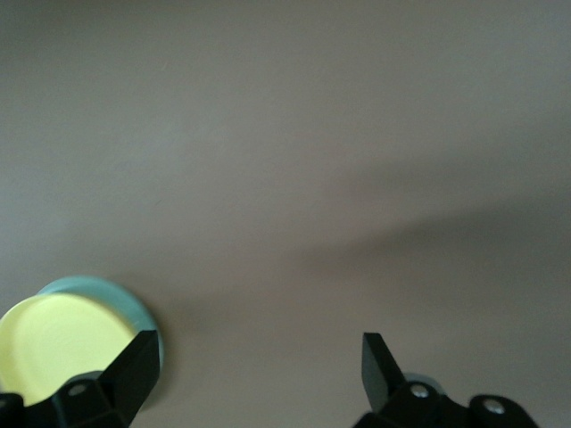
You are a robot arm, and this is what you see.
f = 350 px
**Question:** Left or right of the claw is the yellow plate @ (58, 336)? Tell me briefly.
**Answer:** To reach the yellow plate @ (58, 336), the hand has to go left.

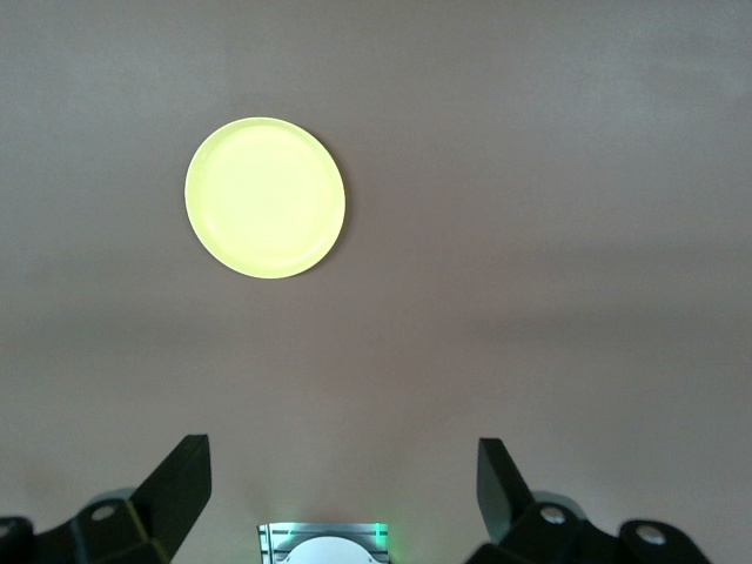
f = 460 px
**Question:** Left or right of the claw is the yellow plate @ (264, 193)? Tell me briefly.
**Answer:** To reach the yellow plate @ (264, 193), the hand has to go left.

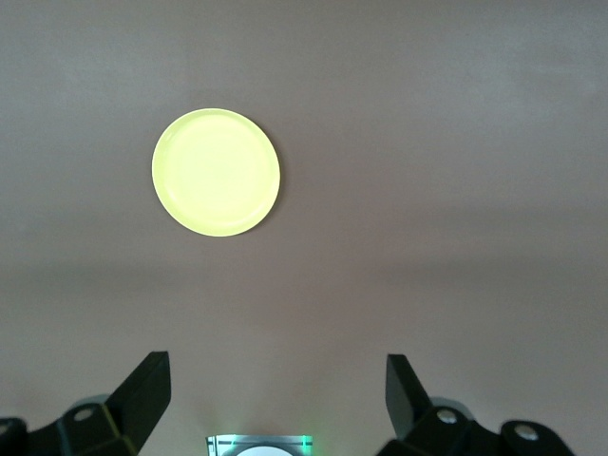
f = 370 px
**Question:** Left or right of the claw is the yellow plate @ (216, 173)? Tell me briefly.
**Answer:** To reach the yellow plate @ (216, 173), the hand has to go left.

